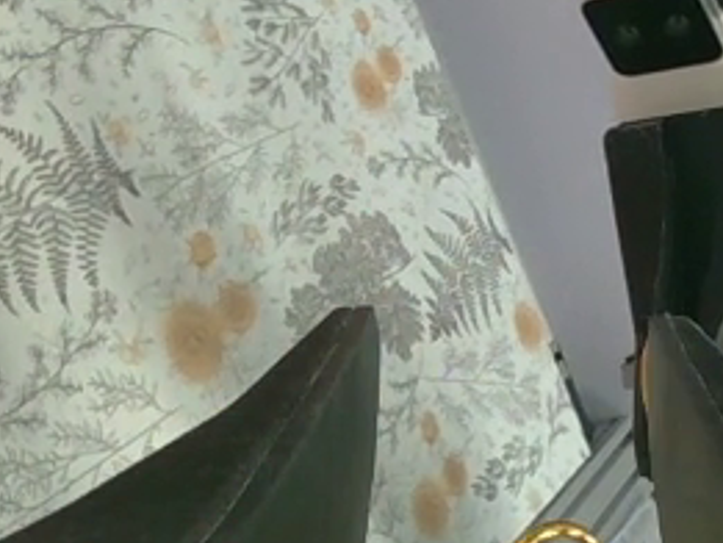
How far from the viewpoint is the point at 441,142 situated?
94.5 cm

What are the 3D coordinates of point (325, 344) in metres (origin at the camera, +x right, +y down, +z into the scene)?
(-0.003, 0.008, 0.130)

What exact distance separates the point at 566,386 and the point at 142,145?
19.03 inches

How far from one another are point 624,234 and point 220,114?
0.406 metres

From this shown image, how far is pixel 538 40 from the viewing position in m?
1.006

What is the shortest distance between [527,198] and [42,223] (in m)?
0.534

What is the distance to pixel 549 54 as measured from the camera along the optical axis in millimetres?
1004

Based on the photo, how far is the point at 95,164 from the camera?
0.661 meters

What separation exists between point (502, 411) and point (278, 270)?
0.822 feet

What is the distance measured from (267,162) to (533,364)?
0.316 metres

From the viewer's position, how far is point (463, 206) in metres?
0.950

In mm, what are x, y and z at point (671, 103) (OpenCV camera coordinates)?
(108, -58, 401)

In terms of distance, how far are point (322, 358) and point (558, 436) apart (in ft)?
2.860

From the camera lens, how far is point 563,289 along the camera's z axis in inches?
41.80

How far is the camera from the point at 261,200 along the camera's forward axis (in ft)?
2.489

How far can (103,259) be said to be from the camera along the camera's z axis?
64.7 centimetres

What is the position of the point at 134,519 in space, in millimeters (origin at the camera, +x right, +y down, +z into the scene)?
(-15, 17, 86)

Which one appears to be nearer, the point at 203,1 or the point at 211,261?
the point at 211,261

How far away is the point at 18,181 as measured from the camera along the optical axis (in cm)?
61.8
